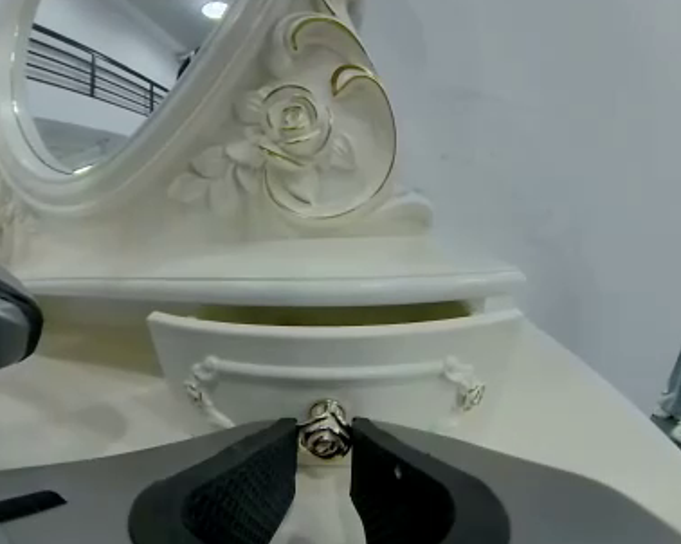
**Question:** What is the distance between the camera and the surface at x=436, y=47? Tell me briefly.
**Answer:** It's 19.9 cm away.

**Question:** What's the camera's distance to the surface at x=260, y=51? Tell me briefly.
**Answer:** 18.9 cm, roughly.

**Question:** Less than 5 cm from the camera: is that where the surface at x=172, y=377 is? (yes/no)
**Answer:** no

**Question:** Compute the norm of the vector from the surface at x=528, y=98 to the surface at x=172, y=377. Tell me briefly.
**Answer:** Just about 35.7 cm.

